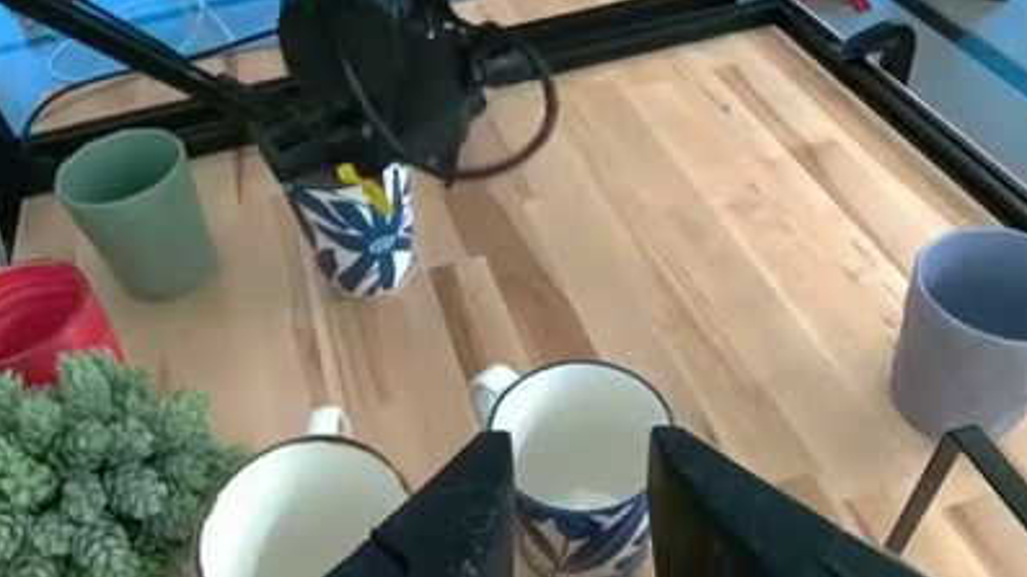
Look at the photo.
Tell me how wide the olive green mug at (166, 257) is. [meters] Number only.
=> 0.076
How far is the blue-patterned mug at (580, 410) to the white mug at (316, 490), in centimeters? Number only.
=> 12.9
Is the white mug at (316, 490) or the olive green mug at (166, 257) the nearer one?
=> white mug
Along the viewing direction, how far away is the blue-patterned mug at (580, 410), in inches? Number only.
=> 16.1
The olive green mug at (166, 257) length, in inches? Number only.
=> 4.8
